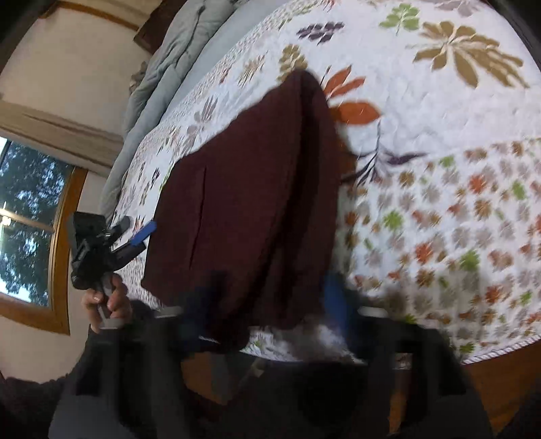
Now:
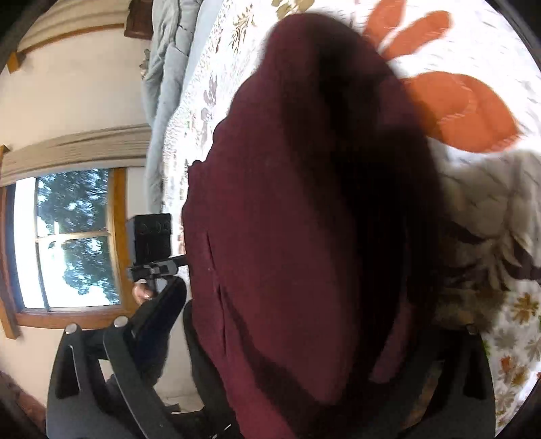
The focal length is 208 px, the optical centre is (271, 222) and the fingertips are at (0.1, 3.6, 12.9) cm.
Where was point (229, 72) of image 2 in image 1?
[231, 100]
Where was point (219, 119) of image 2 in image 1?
[215, 131]
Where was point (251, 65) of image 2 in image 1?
[253, 98]
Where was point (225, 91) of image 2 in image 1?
[224, 112]
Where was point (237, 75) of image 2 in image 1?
[238, 103]
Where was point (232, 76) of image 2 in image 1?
[232, 103]
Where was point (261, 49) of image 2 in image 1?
[264, 89]
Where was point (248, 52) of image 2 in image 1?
[251, 88]
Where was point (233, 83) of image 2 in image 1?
[233, 108]
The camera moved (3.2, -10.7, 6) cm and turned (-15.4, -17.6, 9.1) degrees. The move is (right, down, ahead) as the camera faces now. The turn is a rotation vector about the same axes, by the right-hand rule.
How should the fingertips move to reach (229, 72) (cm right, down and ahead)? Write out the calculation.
In image 1: (231, 100)
Lens distortion: too large to triangulate
Estimated depth: about 21.6 cm
Right of the camera: about -5.5 cm
Down from the camera: about -19.5 cm
From the fingertips = (right, down, depth) - fingertips = (-5.5, -19.5, 21.6) - (0.1, 3.6, 12.9) = (-5.6, -23.1, 8.7) cm
Between the fingers? no
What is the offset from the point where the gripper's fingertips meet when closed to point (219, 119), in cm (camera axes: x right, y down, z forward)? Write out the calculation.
In image 1: (215, 131)
Lens distortion: significant, but it mostly cancels in the depth
With the camera's turn undone = (215, 131) rotated by (15.4, 17.6, -9.1) degrees = (257, 67)
Disparity in y = 67 - 119 = -52 px
Pixels from centre = 67 - 222 = -155 px
Depth = (focal length * move down - pixels from centre * move ahead) / disparity = (208 * (-10.7) - (-155) * 6) / (-52) = (-2225.6 - (-930)) / (-52) = -1295.6 / (-52) = 24.9 cm
Right of the camera: about -7.0 cm
Down from the camera: about -13.9 cm
From the fingertips = (right, down, depth) - fingertips = (-7.0, -13.9, 24.9) - (0.1, 3.6, 12.9) = (-7.1, -17.5, 12.0) cm
Between the fingers? no
